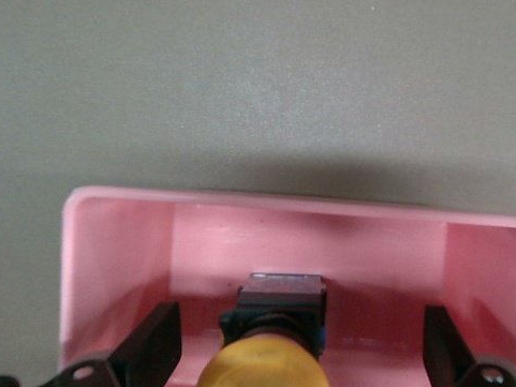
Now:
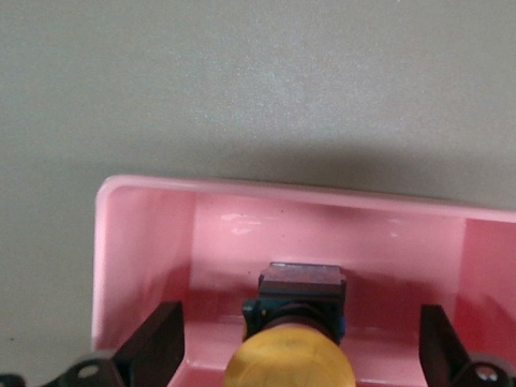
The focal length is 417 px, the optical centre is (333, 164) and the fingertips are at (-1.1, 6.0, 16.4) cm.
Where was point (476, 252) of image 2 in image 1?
[458, 256]
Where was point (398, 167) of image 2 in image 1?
[378, 175]
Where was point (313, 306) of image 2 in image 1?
[291, 316]
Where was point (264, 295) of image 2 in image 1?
[242, 306]
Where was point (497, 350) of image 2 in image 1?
[484, 353]
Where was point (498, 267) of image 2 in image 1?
[478, 270]
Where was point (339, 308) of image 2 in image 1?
[318, 318]
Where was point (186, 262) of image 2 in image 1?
[164, 273]
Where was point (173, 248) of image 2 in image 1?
[149, 259]
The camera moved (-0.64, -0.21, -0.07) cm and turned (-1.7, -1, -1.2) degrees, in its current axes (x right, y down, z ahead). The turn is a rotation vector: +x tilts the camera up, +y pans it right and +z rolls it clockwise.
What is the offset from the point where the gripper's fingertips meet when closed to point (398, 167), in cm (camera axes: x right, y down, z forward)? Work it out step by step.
Match in image 1: (378, 175)
Lens distortion: small
Corrected for the turn = (378, 175) rotated by (1.7, 1, 1.2) degrees = (385, 164)
Disparity in x = 385 - 398 = -13 px
Pixels from centre = 385 - 333 = 52 px
Depth = (focal length × move right - pixels from centre × move ahead) / disparity = (417 × (-0.64) - 52 × (-0.07)) / (-13) = (-266.88 - (-3.64)) / (-13) = -263.24 / (-13) = 20.2 cm
Right of the camera = (x - centre x) × depth / focal length = (398 - 333) × 20.2 / 417 = 3.1 cm
Down from the camera = (y - centre y) × depth / focal length = (167 - 164) × 20.2 / 417 = 0.1 cm
From the fingertips = (right, down, depth) - fingertips = (3.1, 0.1, 20.2) - (-1.1, 6.0, 16.4) = (4.2, -5.9, 3.8) cm
Would closing now pinch that exact spot? no
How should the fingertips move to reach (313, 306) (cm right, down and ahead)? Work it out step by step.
Match in image 1: (291, 316)
Lens distortion: small
Corrected for the turn = (291, 316) rotated by (1.7, 1, 1.2) degrees = (296, 301)
Disparity in x = 296 - 313 = -17 px
Pixels from centre = 296 - 333 = -37 px
Depth = (focal length × move right - pixels from centre × move ahead) / disparity = (417 × (-0.64) - (-37) × (-0.07)) / (-17) = (-266.88 - 2.59) / (-17) = -269.47 / (-17) = 15.9 cm
Right of the camera = (x - centre x) × depth / focal length = (313 - 333) × 15.9 / 417 = -0.8 cm
Down from the camera = (y - centre y) × depth / focal length = (306 - 164) × 15.9 / 417 = 5.4 cm
From the fingertips = (right, down, depth) - fingertips = (-0.8, 5.4, 15.9) - (-1.1, 6.0, 16.4) = (0.3, -0.6, -0.5) cm
Would closing now pinch that exact spot? yes
